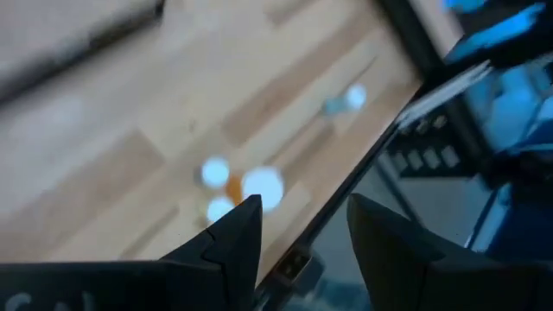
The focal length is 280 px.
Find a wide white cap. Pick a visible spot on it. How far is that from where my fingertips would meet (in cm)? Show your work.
Where the fingertips would meet: at (305, 207), depth ≈ 11.0 cm
Wide white cap: at (262, 180), depth ≈ 29.0 cm
Ahead = object depth - fingertip depth = 29.0 - 11.0 = 18.0 cm
Right of the fingertips ≈ -2.7 cm
Down from the fingertips ≈ 0.4 cm
Distance = √(ahead² + right² + down²) = √(18.0² + (-2.7)² + 0.4²) = 18.2 cm
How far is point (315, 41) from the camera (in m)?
0.42
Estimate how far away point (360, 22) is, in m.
0.47
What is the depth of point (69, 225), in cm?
26.3
